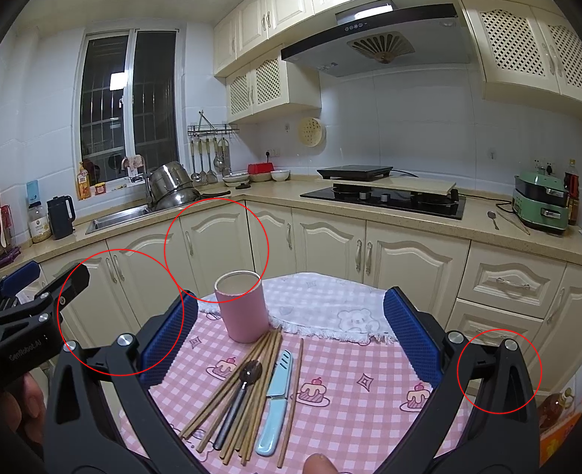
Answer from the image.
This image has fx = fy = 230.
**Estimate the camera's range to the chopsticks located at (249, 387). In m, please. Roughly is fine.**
about 0.3 m

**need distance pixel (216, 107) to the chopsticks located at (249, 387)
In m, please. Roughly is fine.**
about 2.0 m

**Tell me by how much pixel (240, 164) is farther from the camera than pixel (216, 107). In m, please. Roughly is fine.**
about 0.3 m

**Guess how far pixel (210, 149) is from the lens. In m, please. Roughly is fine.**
about 1.7 m

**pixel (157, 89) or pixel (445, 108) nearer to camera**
pixel (445, 108)

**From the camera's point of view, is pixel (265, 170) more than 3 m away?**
no

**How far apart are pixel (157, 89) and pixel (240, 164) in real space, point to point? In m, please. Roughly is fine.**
about 1.0 m

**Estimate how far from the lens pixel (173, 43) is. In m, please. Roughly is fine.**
about 1.2 m

